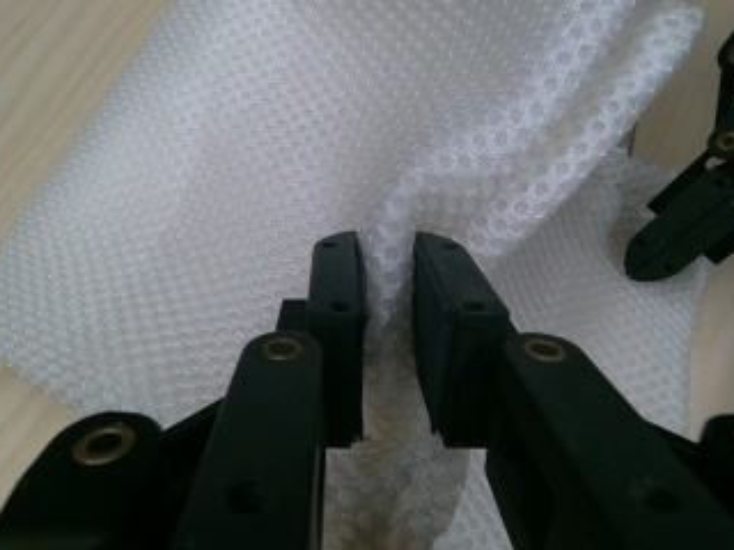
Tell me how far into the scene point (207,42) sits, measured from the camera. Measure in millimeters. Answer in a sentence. Point (207,42) lies at roughly 176 millimeters from the camera.
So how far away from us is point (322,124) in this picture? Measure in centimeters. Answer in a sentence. Seen from the camera, point (322,124) lies at a depth of 16.0 centimeters.
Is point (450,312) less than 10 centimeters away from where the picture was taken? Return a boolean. True
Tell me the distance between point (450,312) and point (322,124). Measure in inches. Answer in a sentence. Point (450,312) and point (322,124) are 4.0 inches apart.
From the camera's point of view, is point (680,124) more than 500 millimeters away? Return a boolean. False
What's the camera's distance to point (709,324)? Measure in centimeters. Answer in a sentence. Along the camera's viewing axis, point (709,324) is 17.2 centimeters out.
